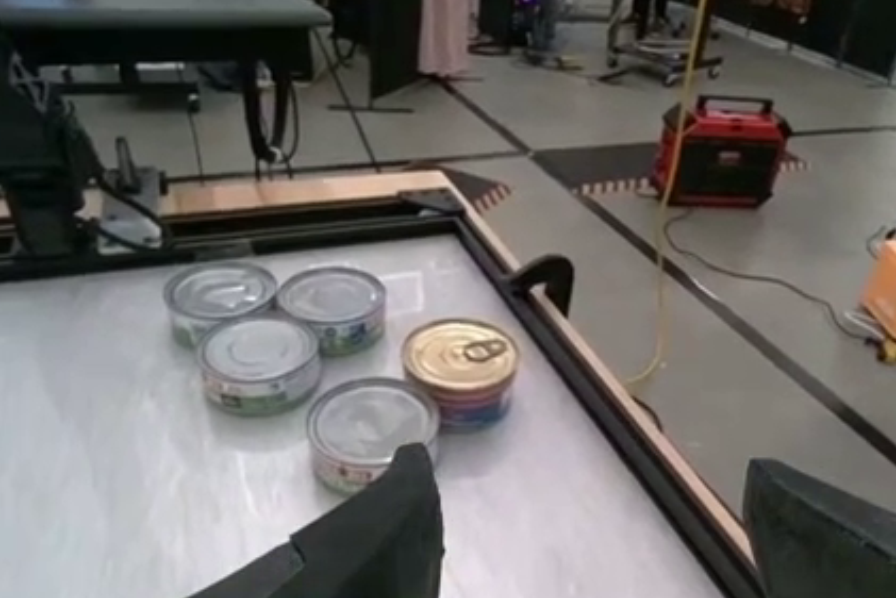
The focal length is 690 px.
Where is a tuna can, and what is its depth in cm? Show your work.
Pixel: (260, 350)
Edges: (203, 376), (318, 355)
Span in the image = sqrt((318 - 203)^2 + (376 - 355)^2) = 117 px
True span: about 7.9 cm
Depth = focal length * true span / span in the image = 690 * 7.9 / 117 = 46.6 cm
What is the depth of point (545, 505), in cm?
45.3
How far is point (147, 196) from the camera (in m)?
0.692
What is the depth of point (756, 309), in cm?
239.8
